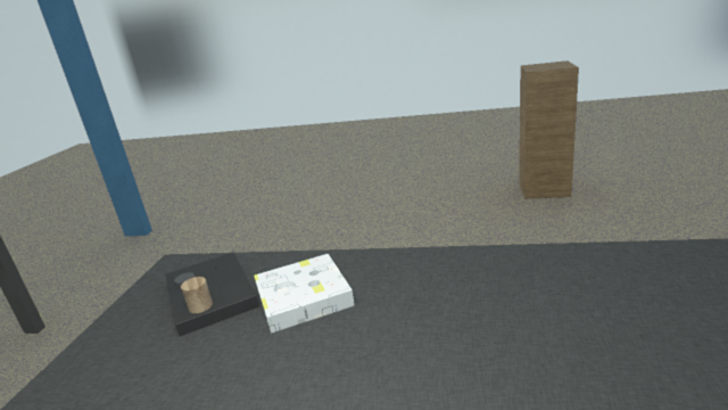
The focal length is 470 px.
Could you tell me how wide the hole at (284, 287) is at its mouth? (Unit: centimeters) About 3.8 cm.
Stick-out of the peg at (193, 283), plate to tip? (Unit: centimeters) About 4.5 cm.
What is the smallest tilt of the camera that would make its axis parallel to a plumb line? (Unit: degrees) About 66°.
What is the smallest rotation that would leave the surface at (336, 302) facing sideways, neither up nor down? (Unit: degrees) About 1°.
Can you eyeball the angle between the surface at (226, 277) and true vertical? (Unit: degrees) About 90°.
